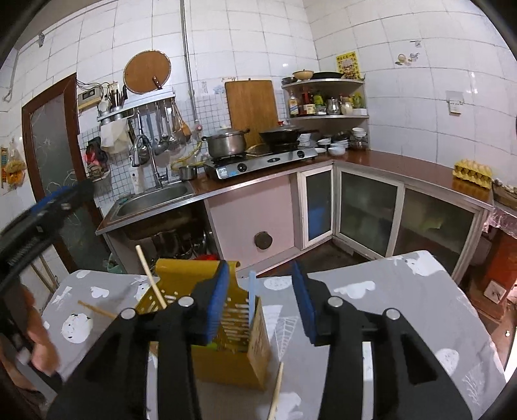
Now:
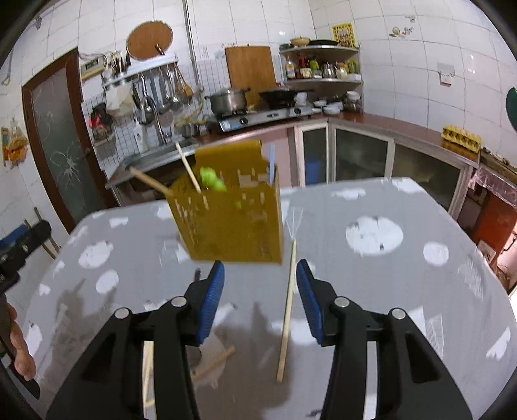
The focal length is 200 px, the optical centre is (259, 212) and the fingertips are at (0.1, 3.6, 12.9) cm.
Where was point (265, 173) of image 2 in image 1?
[244, 304]
